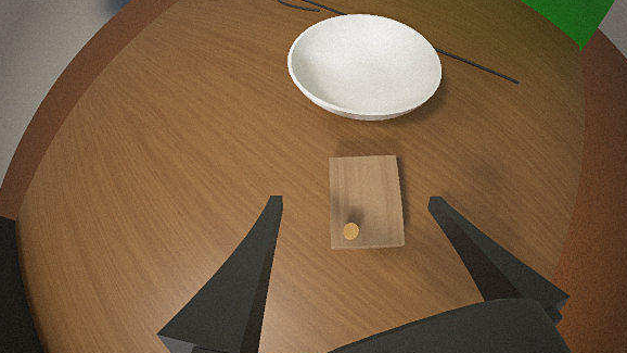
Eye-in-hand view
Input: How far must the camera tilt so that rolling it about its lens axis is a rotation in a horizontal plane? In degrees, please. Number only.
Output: 22
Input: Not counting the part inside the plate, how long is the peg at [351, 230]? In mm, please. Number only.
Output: 9
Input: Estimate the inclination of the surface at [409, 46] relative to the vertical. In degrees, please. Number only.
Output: 31
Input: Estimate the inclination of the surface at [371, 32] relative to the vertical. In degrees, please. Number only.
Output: 32
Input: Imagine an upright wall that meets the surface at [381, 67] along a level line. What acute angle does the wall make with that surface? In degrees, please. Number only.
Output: 87
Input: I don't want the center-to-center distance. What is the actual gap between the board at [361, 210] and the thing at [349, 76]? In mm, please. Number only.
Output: 28
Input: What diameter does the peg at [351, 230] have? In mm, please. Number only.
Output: 10
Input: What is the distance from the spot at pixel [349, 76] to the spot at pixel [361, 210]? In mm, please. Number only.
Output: 141
